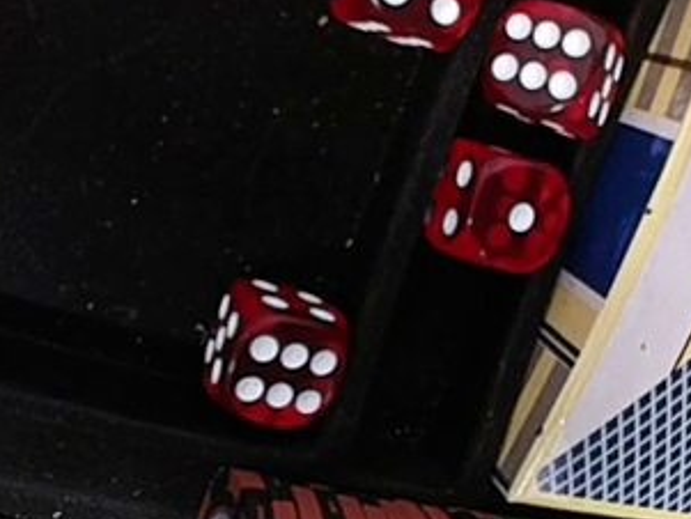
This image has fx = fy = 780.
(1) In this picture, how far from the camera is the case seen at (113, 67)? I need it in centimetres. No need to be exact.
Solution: 10 cm.
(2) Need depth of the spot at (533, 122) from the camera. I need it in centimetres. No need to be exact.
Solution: 11 cm.
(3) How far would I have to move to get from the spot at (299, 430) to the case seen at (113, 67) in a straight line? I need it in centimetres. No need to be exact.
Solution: 5 cm.
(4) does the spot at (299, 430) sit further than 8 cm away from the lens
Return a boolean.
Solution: True
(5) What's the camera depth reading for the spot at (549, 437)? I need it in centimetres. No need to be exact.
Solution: 11 cm.
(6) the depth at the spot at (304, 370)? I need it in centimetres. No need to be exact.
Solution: 10 cm.
